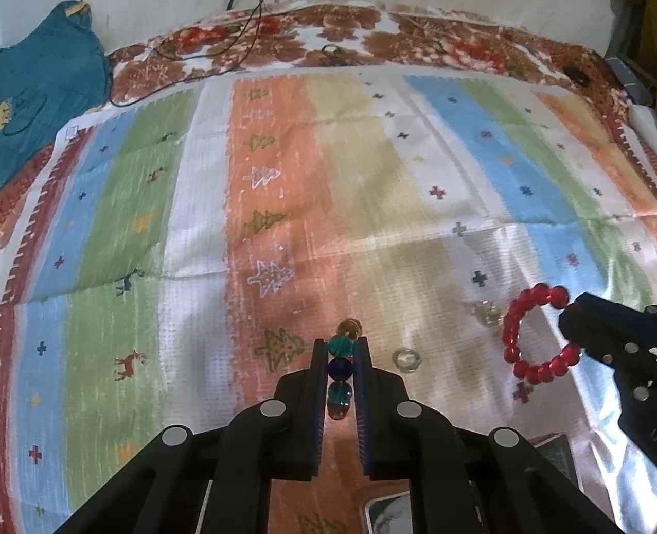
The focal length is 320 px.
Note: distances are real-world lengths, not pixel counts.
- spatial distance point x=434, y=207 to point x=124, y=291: 0.331 metres
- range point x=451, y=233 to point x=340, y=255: 0.117 metres
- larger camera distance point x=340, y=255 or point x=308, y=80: Point x=308, y=80
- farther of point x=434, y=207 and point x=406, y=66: Point x=406, y=66
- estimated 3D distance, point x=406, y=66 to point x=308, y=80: 0.227 metres
